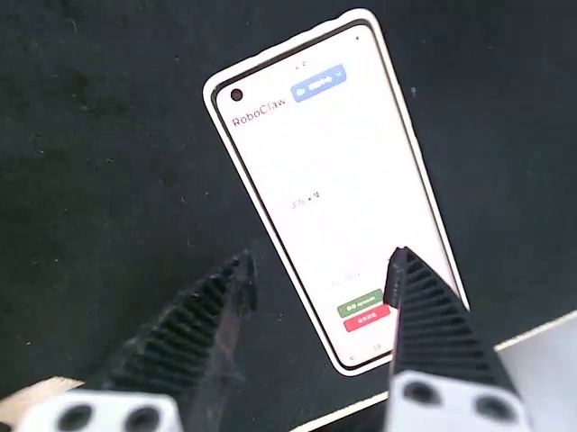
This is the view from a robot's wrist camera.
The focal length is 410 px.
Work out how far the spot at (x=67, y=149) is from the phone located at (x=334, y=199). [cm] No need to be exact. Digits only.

12

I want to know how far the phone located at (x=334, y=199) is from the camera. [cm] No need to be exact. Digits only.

19

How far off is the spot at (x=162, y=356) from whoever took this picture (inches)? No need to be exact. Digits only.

4

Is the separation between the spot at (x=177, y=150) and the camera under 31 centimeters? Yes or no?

yes

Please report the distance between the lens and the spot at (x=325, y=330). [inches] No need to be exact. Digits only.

8

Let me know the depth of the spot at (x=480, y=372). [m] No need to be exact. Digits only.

0.08

